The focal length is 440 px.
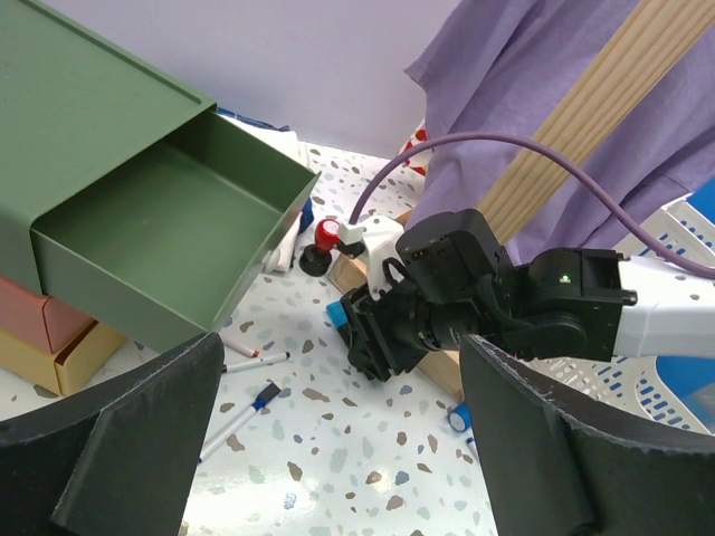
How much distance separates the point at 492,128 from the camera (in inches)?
19.71

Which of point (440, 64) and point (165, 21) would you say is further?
point (165, 21)

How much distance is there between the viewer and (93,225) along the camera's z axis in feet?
1.027

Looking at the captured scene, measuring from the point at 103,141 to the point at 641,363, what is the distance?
605 mm

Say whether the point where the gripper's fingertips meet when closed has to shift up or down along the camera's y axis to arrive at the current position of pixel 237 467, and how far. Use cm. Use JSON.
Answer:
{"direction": "down", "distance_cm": 15.4}

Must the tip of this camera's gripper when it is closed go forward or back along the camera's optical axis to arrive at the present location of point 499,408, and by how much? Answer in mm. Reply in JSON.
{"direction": "back", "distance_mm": 42}

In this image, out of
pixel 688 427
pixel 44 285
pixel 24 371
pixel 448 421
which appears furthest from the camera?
pixel 688 427

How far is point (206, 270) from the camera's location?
0.333 meters

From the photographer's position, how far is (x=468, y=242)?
0.300 metres

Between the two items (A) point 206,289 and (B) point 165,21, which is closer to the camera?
(A) point 206,289

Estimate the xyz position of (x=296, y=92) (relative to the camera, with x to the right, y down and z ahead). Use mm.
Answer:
(-113, -298, 719)

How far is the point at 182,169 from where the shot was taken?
1.276ft

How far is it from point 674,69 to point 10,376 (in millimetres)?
703

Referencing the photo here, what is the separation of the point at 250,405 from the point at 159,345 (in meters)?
0.183

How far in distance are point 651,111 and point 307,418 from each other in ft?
1.677

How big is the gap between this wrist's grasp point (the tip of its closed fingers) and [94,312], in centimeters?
19.9

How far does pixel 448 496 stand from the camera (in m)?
0.459

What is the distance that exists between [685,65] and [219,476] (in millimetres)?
614

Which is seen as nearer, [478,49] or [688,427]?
[478,49]

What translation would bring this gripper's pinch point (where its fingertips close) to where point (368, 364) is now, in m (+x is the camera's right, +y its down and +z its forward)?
(0.012, 0.078, 0.332)

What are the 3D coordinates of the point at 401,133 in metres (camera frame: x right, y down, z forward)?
(0.070, -0.262, 0.825)

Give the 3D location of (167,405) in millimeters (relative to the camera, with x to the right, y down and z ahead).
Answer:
(-47, 32, 104)

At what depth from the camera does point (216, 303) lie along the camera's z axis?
321mm

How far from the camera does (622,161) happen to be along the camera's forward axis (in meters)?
0.537

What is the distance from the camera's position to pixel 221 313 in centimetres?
25.5

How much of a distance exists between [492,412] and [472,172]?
1.465 feet

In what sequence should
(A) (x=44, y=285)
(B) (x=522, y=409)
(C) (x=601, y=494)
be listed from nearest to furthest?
(C) (x=601, y=494)
(B) (x=522, y=409)
(A) (x=44, y=285)
